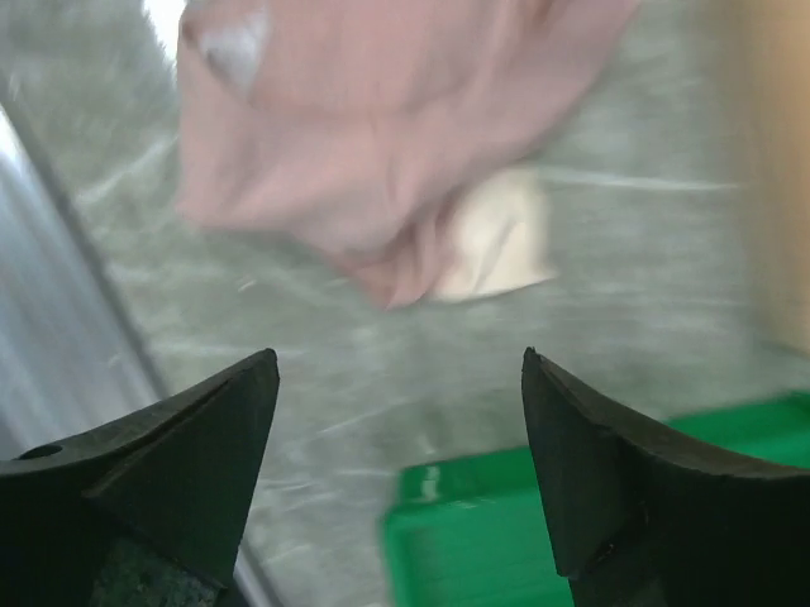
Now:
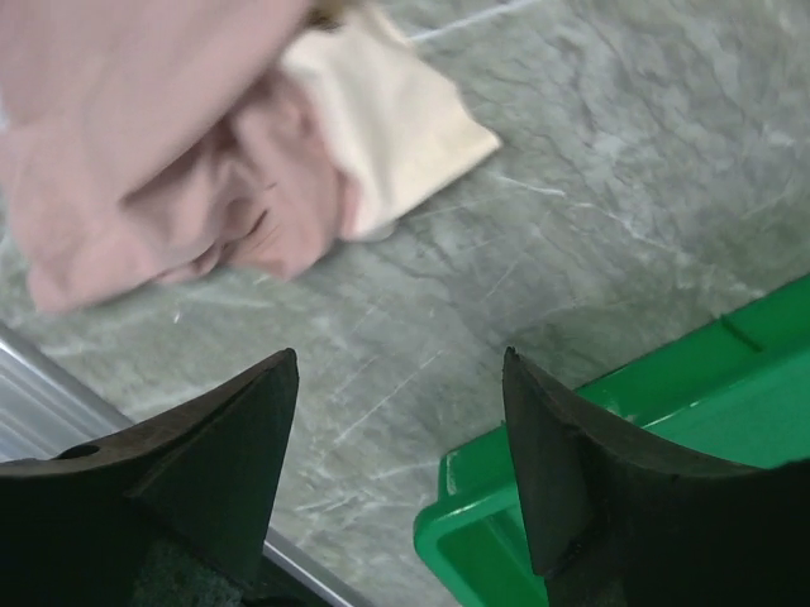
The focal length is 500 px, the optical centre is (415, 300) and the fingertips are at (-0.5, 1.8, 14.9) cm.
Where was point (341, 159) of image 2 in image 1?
[464, 241]
